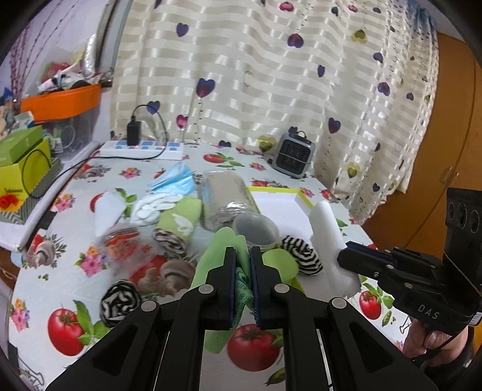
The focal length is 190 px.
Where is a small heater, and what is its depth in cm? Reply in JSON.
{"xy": [293, 155], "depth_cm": 56.2}
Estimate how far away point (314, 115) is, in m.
0.63
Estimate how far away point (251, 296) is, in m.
0.09
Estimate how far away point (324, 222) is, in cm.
16.8
